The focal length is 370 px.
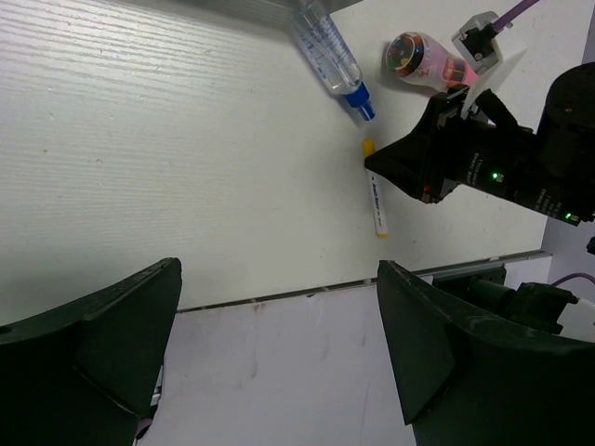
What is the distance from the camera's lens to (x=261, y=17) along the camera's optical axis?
1.040ft

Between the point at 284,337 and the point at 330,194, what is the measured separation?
0.546ft

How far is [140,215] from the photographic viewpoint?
11.80 inches

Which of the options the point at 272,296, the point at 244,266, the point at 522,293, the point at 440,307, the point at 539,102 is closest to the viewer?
the point at 440,307

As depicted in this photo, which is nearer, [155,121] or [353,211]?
[155,121]

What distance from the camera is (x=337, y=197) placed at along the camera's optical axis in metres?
0.408

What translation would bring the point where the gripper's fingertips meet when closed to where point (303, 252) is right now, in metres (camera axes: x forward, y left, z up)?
(0.249, -0.020, -0.011)

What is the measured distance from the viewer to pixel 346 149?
399 millimetres

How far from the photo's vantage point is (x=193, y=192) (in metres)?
0.320

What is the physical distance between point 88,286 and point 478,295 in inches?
20.71

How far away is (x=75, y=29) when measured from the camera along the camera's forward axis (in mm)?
250

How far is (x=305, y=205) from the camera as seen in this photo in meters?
0.387

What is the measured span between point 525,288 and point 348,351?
0.876 feet

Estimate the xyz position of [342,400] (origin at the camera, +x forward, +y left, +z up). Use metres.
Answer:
(0.487, -0.070, -0.233)

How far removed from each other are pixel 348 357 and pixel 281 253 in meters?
0.187

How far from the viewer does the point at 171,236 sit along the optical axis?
317 mm

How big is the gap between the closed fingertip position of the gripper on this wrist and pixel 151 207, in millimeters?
192

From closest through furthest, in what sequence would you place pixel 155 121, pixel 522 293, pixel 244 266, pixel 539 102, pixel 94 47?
pixel 94 47 < pixel 155 121 < pixel 244 266 < pixel 522 293 < pixel 539 102

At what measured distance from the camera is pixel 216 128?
1.042 feet

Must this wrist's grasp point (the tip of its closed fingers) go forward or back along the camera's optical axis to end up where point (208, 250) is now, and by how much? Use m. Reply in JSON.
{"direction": "forward", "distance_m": 0.189}

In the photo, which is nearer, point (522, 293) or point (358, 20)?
point (358, 20)

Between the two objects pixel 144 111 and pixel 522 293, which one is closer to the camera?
pixel 144 111

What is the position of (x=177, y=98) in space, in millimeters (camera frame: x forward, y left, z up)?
(295, 92, 104)

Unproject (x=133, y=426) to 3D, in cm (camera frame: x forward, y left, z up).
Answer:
(10.8, 4.7, -6.0)

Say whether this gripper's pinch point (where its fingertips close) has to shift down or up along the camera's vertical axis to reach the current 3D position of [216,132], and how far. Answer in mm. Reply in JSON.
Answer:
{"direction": "up", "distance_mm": 99}

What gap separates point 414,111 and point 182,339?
14.43 inches

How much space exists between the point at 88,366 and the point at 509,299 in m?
0.576
